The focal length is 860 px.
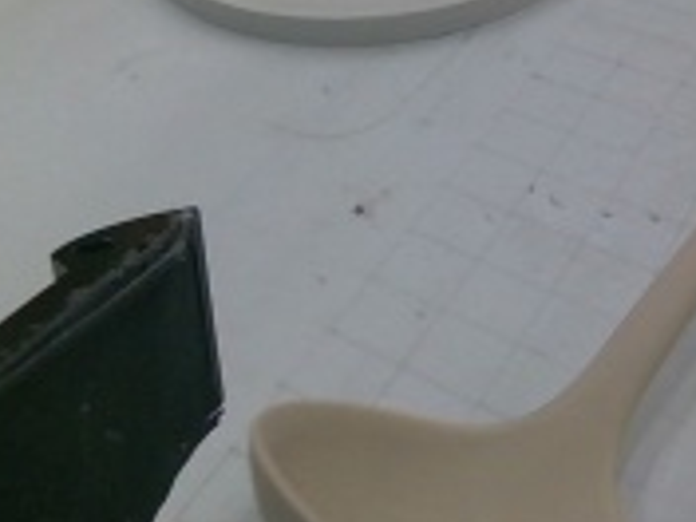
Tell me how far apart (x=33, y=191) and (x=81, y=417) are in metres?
0.235

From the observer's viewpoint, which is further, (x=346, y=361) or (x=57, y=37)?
(x=57, y=37)

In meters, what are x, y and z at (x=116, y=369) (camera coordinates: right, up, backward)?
(-0.019, -0.009, -0.080)

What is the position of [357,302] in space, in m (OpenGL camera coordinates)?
(0.004, -0.011, -0.244)

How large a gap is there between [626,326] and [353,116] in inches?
4.93

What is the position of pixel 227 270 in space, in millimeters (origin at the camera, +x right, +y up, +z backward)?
(-33, -2, -260)

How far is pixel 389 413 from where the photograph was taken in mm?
201

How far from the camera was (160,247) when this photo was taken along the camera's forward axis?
0.288 ft

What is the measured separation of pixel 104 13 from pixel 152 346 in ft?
0.973

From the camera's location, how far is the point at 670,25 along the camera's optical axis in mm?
299

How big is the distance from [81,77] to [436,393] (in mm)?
187

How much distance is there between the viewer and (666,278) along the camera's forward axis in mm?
219

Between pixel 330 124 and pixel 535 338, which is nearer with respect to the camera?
pixel 535 338

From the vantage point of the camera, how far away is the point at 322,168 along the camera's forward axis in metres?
0.279

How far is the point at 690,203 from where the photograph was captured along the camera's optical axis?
9.64 inches

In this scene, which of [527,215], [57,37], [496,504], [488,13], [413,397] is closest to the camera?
[496,504]

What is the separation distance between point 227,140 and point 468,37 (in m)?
0.094

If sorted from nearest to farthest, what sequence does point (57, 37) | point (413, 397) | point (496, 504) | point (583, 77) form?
point (496, 504)
point (413, 397)
point (583, 77)
point (57, 37)

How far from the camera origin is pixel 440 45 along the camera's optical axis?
1.017ft

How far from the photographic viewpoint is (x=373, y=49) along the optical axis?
1.032ft

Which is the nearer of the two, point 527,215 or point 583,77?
point 527,215

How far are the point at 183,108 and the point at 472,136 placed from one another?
0.100m

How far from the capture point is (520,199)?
0.257 meters
